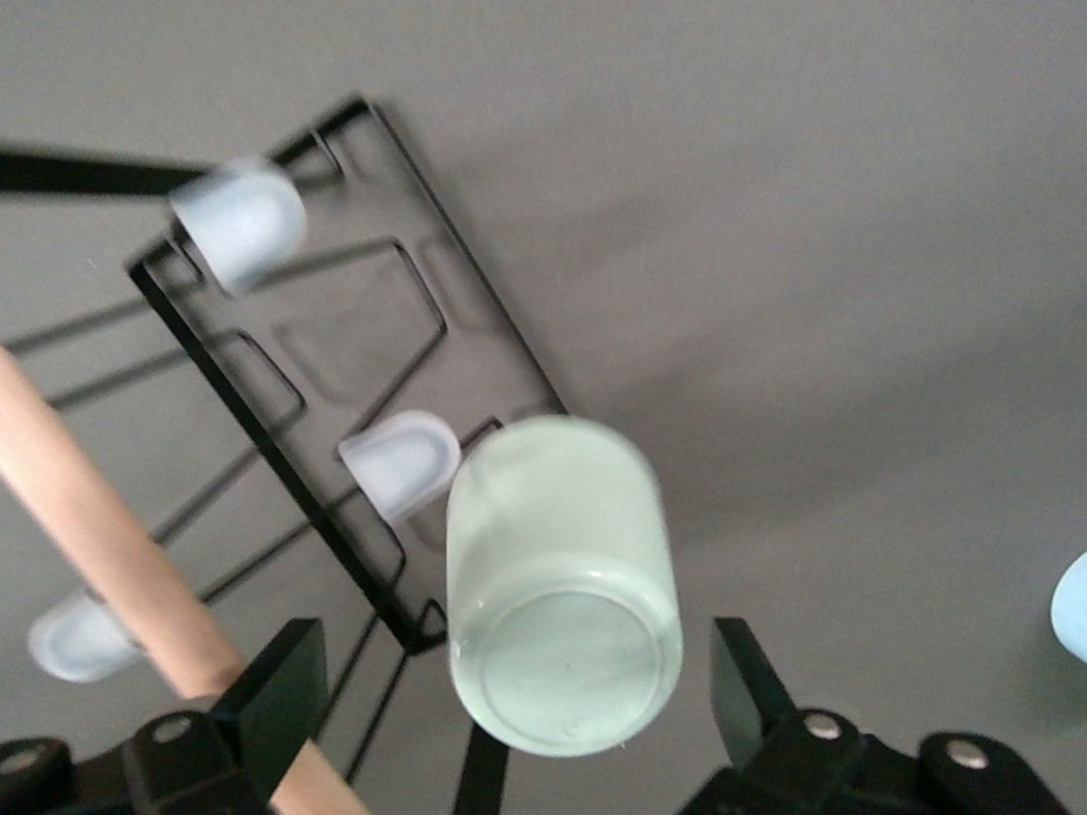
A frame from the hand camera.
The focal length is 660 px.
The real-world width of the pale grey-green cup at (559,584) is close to 2 in.
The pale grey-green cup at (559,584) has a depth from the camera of 6 in.
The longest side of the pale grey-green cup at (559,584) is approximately 4 in.
